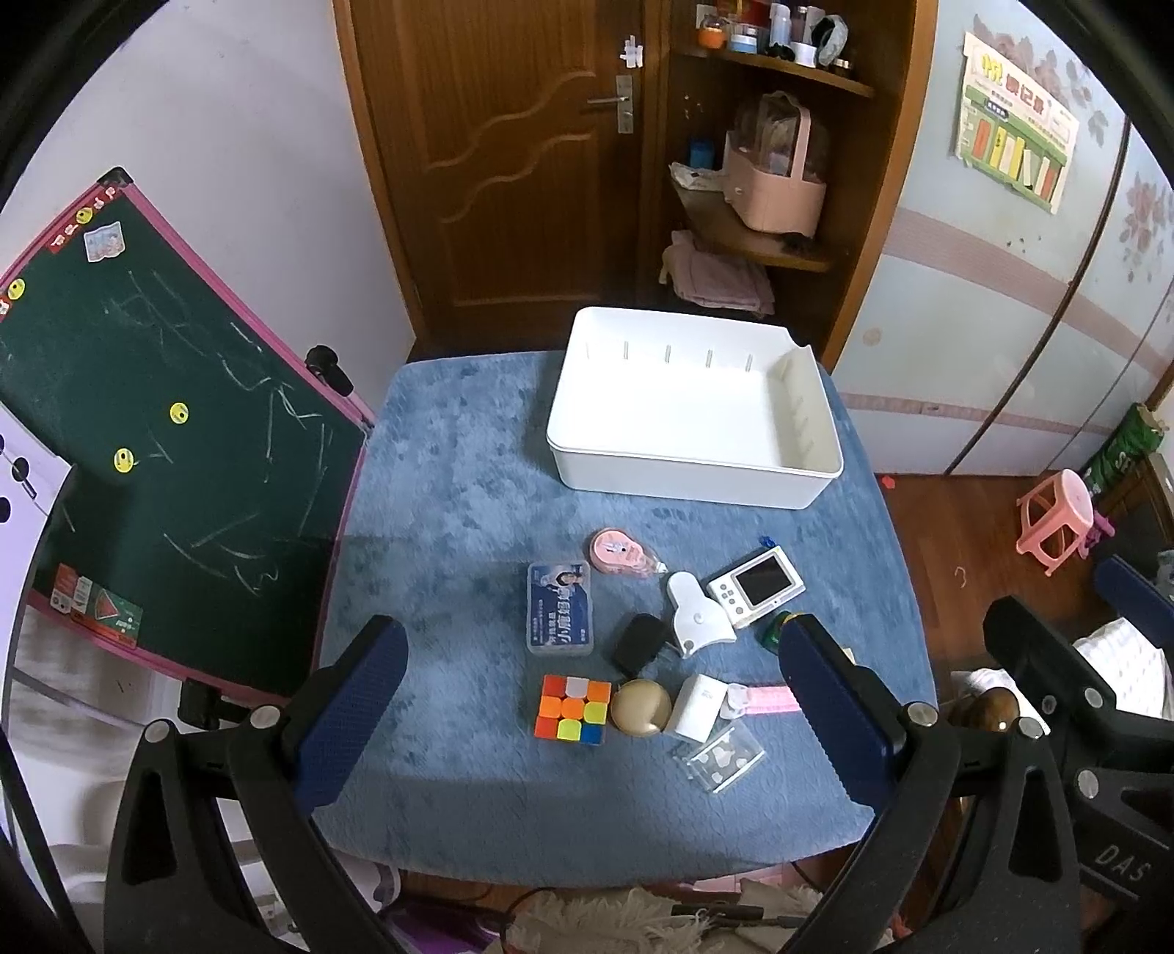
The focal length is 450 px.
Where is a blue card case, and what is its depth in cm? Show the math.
Location: (562, 607)
Endpoints: (558, 563), (560, 655)
Apparent span = sqrt((560 - 558)^2 + (655 - 563)^2) = 92 px
Physical span: about 8.4 cm
Distance from the camera = focal length * physical span / apparent span = 450 * 8.4 / 92 = 41.1 cm
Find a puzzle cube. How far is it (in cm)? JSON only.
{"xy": [577, 710], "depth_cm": 32.2}
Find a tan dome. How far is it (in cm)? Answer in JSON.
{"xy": [643, 707], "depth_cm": 35.0}
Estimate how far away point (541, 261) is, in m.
1.33
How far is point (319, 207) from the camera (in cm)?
81.1
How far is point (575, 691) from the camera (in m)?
0.33
